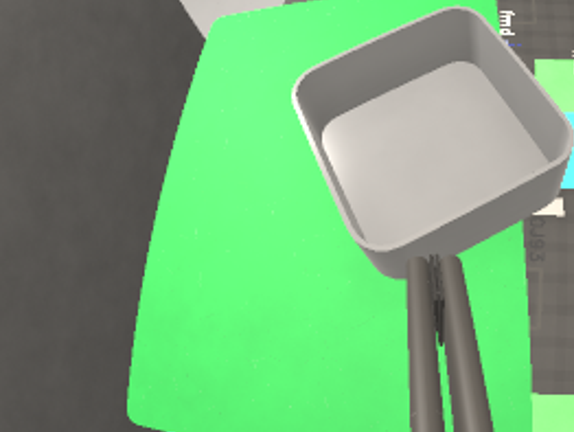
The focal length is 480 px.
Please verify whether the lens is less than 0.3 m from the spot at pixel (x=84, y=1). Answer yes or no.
no
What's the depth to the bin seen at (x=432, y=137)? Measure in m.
0.428
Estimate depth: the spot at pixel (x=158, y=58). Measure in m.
0.801
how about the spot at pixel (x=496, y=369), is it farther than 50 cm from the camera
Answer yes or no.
no
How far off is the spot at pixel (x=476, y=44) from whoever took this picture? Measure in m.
0.410
